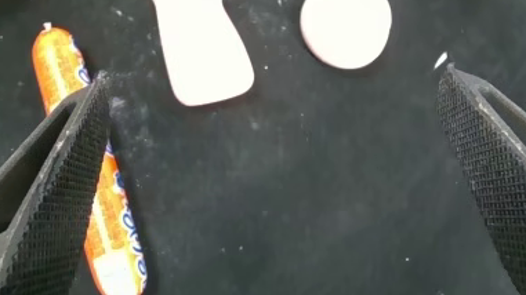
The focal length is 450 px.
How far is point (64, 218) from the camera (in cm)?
9.2
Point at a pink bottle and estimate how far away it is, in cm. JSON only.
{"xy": [199, 32], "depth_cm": 29.2}
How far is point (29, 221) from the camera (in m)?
0.077
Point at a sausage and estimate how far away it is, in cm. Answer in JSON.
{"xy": [111, 228], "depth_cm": 23.9}
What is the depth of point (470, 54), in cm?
38.7
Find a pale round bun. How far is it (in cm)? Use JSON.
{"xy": [345, 21], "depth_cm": 32.3}
